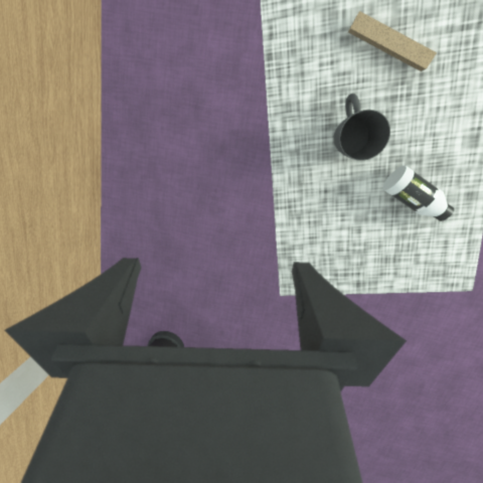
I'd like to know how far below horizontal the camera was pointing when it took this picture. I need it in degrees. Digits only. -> 70
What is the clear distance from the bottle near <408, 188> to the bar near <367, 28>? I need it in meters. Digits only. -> 0.143
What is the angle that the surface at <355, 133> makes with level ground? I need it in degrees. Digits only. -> 0
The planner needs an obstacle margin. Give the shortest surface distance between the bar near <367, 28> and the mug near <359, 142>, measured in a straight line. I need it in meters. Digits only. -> 0.083
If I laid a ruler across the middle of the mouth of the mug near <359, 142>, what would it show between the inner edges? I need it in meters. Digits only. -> 0.069
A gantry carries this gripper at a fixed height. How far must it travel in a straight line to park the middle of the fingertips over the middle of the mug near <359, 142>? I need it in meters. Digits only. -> 0.168
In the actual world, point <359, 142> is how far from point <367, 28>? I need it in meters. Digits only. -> 0.163
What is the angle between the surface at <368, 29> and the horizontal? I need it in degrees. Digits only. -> 1
